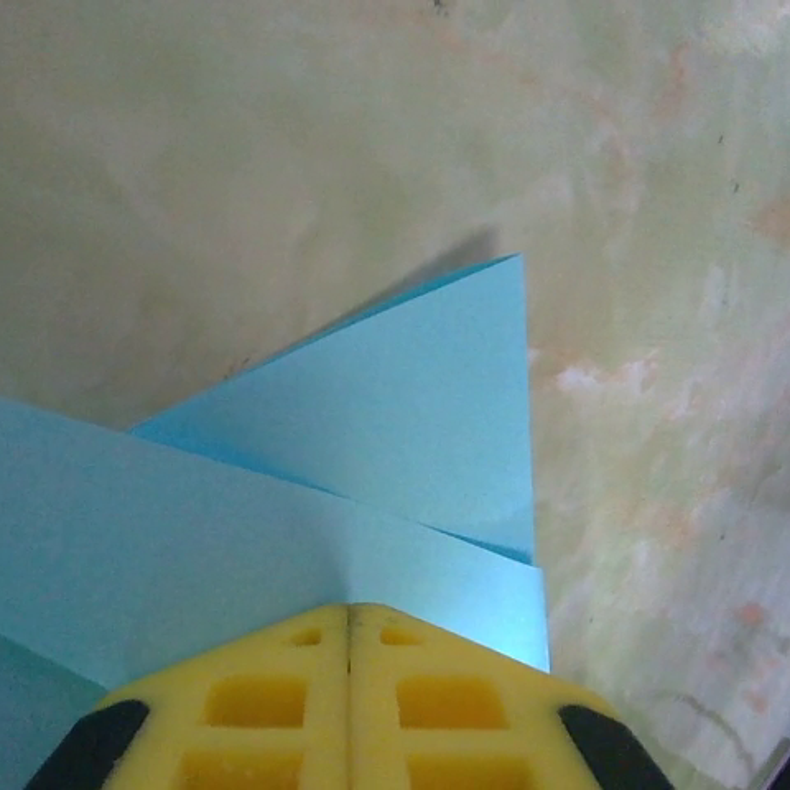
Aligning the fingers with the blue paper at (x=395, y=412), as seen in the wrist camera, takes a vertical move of 0.03 meters up.
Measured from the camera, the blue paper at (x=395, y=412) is 0.09 meters away.
